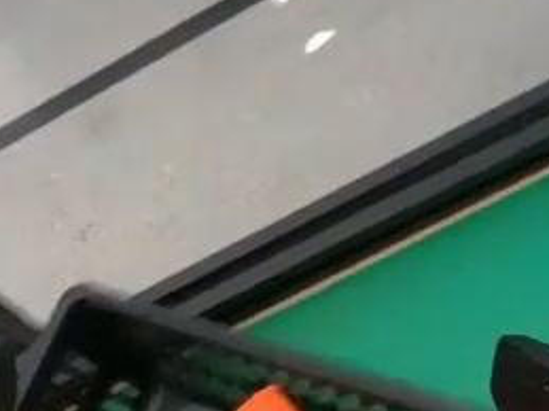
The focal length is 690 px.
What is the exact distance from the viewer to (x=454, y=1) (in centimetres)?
143.0

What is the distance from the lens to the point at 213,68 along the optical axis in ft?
4.984

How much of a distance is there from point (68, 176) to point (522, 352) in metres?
1.451

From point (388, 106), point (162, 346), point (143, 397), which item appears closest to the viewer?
point (162, 346)

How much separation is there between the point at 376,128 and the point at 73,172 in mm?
648

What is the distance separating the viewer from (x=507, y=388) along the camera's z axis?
0.106 meters

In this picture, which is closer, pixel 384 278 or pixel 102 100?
pixel 384 278

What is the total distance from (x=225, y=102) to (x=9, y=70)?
640 mm

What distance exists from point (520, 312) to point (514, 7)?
1.283 metres

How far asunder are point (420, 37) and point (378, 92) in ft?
0.476

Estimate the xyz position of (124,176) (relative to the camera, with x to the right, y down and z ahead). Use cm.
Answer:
(-31.8, -6.0, 142.6)

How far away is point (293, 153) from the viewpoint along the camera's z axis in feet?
4.408

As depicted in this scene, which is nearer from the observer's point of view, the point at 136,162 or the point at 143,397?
the point at 143,397

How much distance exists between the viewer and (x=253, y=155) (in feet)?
4.487

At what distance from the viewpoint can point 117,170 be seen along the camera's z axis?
1443 millimetres

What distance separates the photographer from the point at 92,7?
1.749 metres

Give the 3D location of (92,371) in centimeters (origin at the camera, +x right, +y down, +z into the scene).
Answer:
(-6.0, 5.4, 21.6)

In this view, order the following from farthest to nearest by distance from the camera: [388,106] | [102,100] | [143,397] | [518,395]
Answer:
[102,100] > [388,106] > [143,397] > [518,395]

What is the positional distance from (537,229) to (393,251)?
4.6cm

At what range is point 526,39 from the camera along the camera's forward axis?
4.389ft

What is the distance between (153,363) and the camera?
8.85 inches

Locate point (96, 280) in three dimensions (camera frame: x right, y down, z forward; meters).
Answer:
(-0.348, 0.147, 1.305)

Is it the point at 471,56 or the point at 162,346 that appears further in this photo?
the point at 471,56
